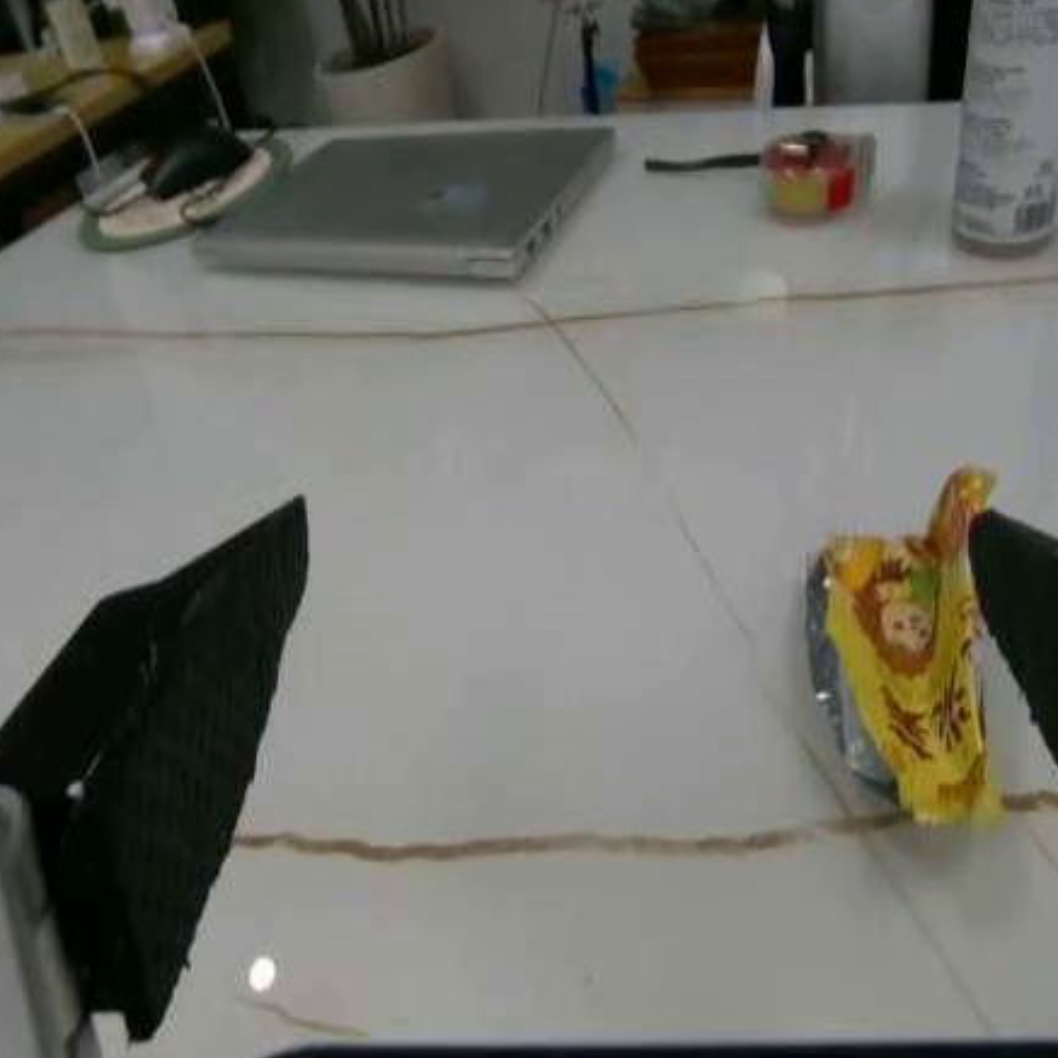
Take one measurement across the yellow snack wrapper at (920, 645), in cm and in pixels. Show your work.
Actual size ≈ 4.2 cm
Opposite edges: (832, 648), (972, 644)
Size in pixels = √((972 − 832)² + (648 − 644)²) = 140 px
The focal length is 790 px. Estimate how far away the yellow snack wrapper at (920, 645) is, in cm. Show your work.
Depth = focal length × actual size ÷ size in pixels = 790 × 4.2 ÷ 140 = 23.7 cm
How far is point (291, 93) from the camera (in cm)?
276.2
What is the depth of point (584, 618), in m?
0.33
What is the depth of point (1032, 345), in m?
0.39
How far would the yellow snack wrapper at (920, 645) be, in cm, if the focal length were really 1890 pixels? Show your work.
Depth = focal length × actual size ÷ size in pixels = 1890 × 4.2 ÷ 140 = 56.7 cm
